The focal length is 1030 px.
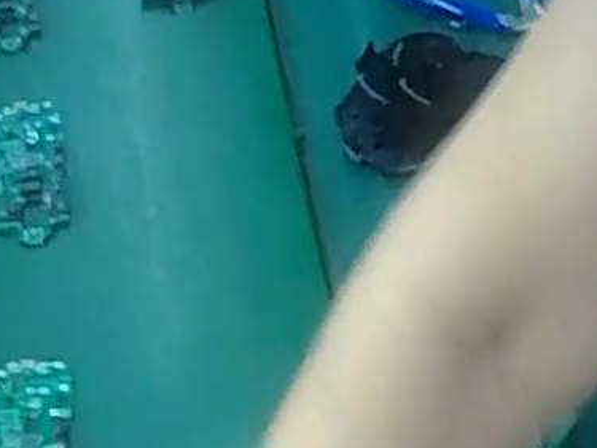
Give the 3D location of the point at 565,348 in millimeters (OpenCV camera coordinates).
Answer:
(79, 36, 310)

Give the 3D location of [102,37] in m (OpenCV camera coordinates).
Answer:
(-0.129, -0.123, 0.668)

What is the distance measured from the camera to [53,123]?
24.88 inches

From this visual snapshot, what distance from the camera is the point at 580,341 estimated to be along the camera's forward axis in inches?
12.14

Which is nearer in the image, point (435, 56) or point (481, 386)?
point (481, 386)

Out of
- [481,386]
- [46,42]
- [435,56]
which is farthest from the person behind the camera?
[46,42]

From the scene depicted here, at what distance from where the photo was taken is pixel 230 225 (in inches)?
25.20

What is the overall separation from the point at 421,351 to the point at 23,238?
13.52 inches

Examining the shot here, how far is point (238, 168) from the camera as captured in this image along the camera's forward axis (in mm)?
646

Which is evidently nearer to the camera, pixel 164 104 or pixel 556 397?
pixel 556 397

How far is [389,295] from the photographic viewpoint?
32.2 centimetres

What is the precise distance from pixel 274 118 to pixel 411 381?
36.6 centimetres

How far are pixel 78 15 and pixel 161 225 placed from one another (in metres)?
0.162

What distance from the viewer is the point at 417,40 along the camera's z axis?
2.129 ft

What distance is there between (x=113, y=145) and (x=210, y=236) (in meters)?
0.082

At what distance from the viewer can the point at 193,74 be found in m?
0.667

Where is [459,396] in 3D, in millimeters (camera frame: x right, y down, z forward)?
(49, 52, 322)

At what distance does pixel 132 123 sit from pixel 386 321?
14.29 inches

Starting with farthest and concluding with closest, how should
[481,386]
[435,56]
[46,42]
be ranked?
[46,42] > [435,56] > [481,386]

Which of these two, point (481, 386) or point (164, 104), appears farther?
point (164, 104)

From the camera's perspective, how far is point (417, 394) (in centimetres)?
32.1

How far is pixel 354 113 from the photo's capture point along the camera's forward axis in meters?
0.629

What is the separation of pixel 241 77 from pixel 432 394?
1.273ft
